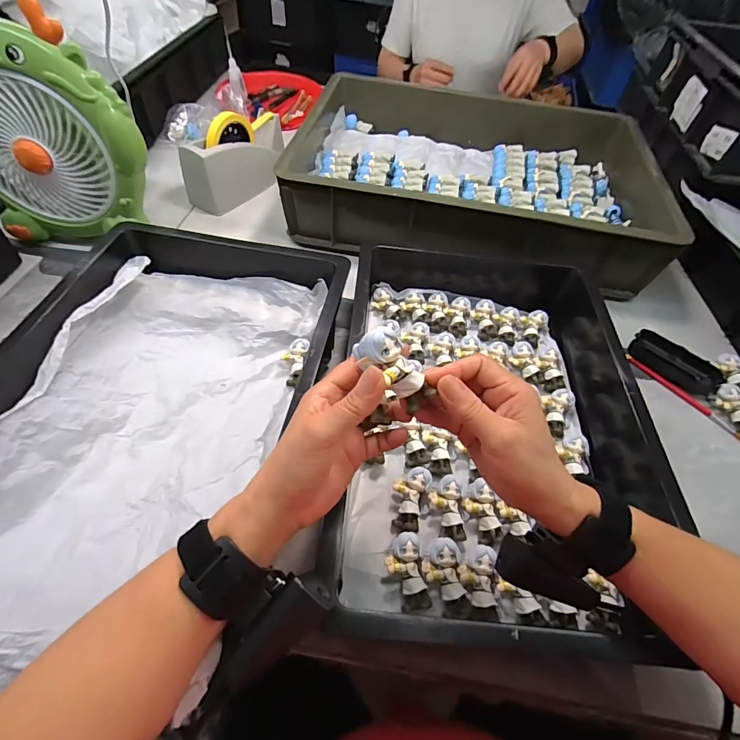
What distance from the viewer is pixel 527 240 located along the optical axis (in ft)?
1.823

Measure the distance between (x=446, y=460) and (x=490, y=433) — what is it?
0.169 metres

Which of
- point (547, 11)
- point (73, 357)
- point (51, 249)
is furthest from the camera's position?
point (547, 11)

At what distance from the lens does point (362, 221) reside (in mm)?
584

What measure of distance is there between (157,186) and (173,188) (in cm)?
2.6

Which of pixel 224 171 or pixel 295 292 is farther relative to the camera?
pixel 224 171

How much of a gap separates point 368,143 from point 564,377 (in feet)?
1.858

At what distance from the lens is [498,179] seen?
2.223 ft

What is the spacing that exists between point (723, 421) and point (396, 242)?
0.469m

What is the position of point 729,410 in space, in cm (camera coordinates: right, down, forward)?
(42.4, 4.8, 46.5)

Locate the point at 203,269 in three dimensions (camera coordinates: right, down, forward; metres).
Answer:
(-0.232, -0.140, 0.550)

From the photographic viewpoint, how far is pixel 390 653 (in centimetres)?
33.1

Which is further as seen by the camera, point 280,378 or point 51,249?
point 51,249

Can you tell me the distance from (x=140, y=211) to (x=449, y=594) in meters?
0.603

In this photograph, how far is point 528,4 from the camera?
88.0 cm

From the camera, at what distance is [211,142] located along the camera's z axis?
0.607 metres

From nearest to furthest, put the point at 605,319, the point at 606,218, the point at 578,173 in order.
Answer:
the point at 605,319, the point at 606,218, the point at 578,173

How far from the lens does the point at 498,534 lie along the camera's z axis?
14.99 inches

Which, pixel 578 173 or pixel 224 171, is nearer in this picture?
pixel 224 171

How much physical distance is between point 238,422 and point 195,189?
1.438 feet

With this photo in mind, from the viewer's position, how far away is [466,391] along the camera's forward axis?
0.267 m

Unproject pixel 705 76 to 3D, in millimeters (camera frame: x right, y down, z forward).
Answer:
(500, -437, 588)

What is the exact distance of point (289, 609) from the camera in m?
0.235
